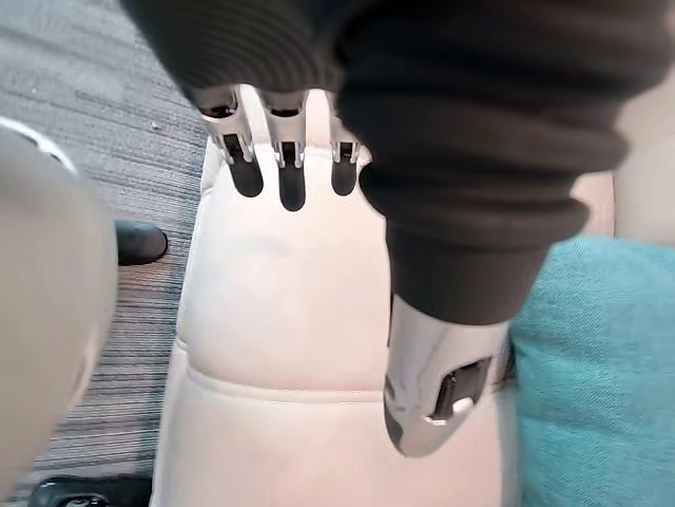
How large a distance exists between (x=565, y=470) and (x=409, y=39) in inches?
14.24

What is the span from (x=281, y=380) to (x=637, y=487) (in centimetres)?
28.7

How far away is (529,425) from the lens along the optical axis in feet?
0.994

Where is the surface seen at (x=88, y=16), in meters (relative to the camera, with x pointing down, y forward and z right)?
(-0.406, 0.518, -0.427)

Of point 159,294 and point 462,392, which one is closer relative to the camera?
point 462,392

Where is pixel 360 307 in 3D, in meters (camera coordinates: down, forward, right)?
(0.036, 0.250, 0.011)

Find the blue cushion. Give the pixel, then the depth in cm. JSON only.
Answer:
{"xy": [591, 370], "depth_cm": 26.4}

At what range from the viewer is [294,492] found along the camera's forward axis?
0.216m

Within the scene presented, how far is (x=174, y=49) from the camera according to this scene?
69 millimetres

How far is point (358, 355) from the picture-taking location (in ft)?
0.798

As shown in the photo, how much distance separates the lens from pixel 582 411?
0.266 m

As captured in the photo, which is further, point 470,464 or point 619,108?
point 470,464

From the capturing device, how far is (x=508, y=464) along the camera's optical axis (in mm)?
297

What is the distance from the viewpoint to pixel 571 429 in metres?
0.272

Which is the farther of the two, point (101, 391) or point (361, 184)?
point (101, 391)

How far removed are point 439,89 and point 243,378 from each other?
0.226 metres

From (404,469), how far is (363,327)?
114 millimetres

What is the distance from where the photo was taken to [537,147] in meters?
0.045
